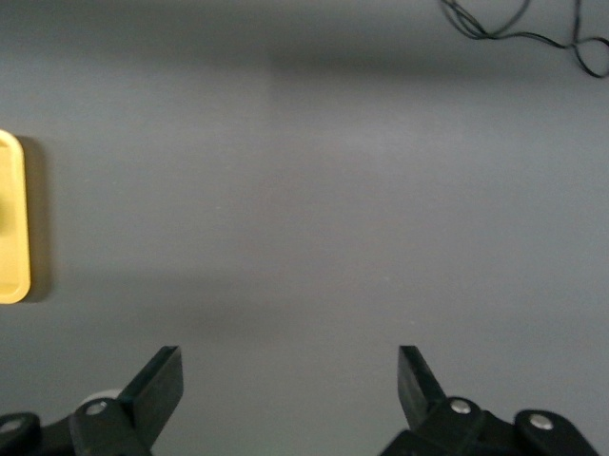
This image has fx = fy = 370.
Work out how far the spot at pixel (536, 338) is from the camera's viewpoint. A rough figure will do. 62 cm
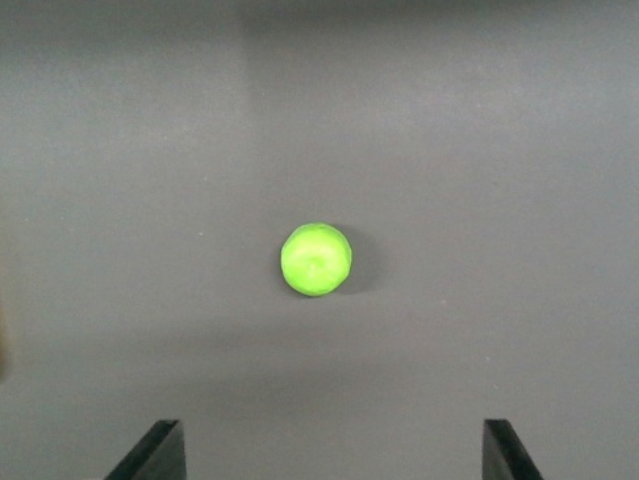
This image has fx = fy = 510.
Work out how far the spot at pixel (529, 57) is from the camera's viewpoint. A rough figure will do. 54 cm
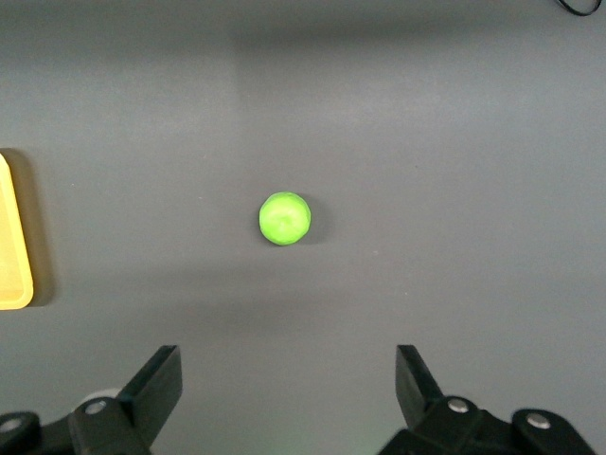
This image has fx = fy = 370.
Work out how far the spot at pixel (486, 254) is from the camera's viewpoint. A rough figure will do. 59 cm
